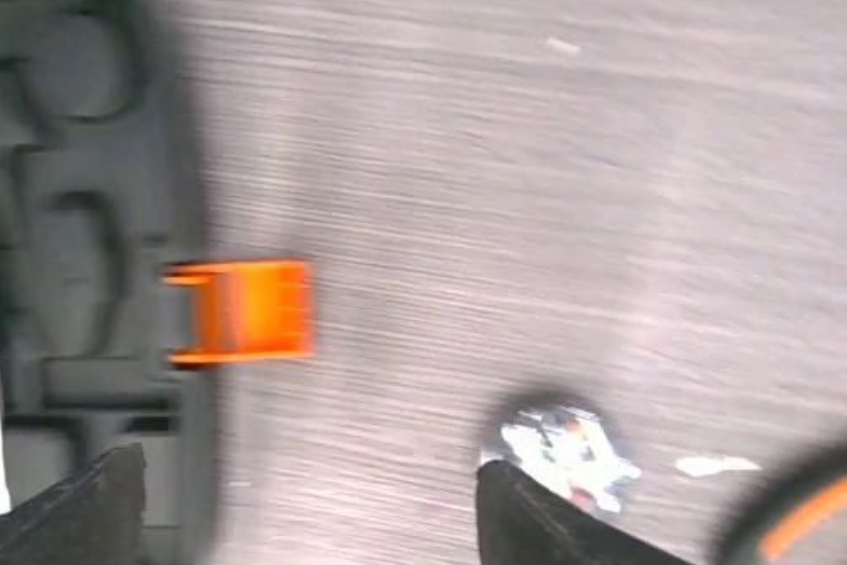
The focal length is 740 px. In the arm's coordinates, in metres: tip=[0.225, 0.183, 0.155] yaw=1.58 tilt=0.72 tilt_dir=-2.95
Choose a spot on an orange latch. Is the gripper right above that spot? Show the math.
Orange latch: at (250, 293)
Where the gripper would land: (370, 368)
Gap right in the picture: about -0.045 m
Gap up in the picture: about 0.029 m
Picture right, in the arm's axes = (cos(yaw), sin(yaw)) = (cos(1.58), sin(1.58)) = (-0.009, 1.000)
Picture up, in the arm's axes = (-sin(yaw), cos(yaw)) = (-1.000, -0.009)
Move = gap right * picture right + gap up * picture up = -0.045 * (-0.009, 1.000) + 0.029 * (-1.000, -0.009) = (-0.029, -0.045) m
New position = tip + move = (0.225, 0.183) + (-0.029, -0.045) = (0.196, 0.138) m
Distance to move = sqrt((-0.029)^2 + (-0.045)^2) = 0.054 m
Lined up (within 0.02 m)? 0.054 >= 0.02, so no
